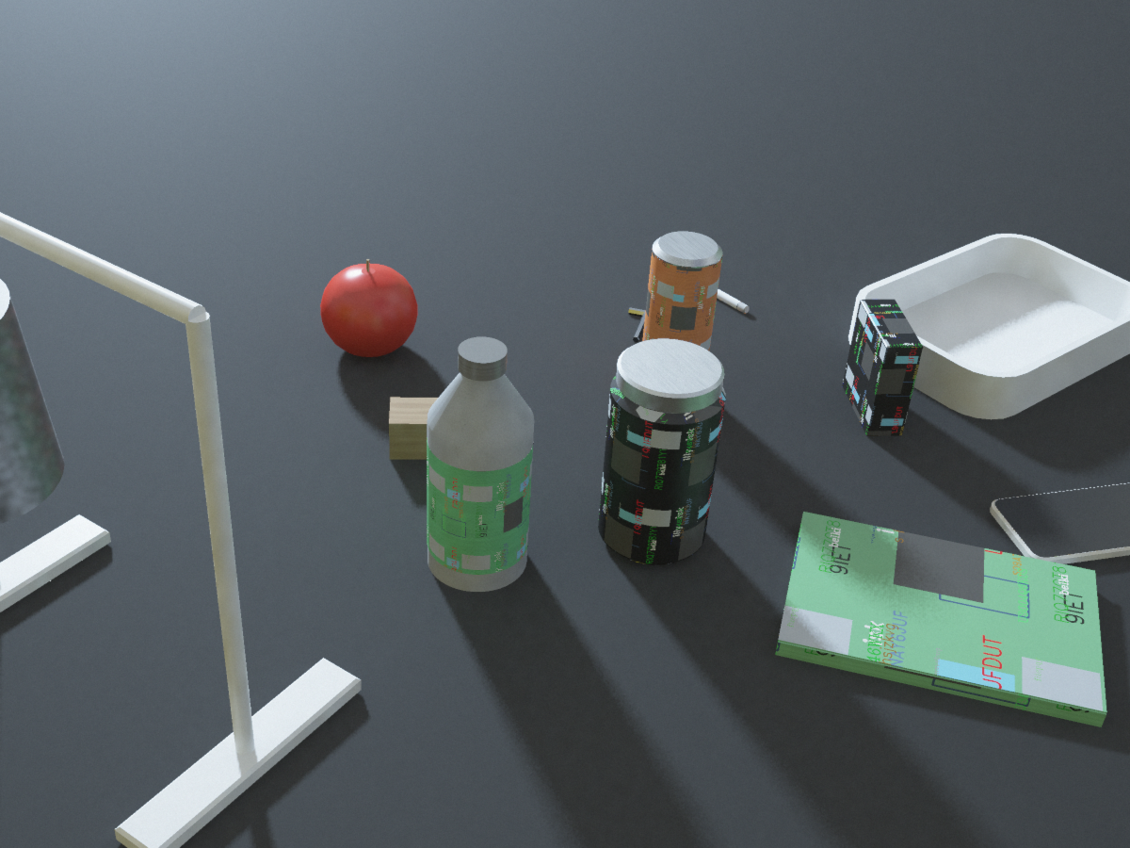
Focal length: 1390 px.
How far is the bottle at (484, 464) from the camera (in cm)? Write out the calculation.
Real span ≈ 6.5 cm
Endpoints: (427, 464), (531, 464)
Span in the image = 531 − 427 = 104 px
Distance = focal length × real span ÷ span in the image = 1390 × 6.5 ÷ 104 = 86.9 cm
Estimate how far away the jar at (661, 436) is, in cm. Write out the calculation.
Real span ≈ 15.1 cm
Endpoints: (643, 562), (675, 339)
Span in the image = √((675 − 643)² + (562 − 339)²) = 225 px
Distance = focal length × real span ÷ span in the image = 1390 × 15.1 ÷ 225 = 93.3 cm
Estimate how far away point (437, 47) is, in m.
1.72
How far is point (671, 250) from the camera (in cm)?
103.1
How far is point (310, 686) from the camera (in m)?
0.82
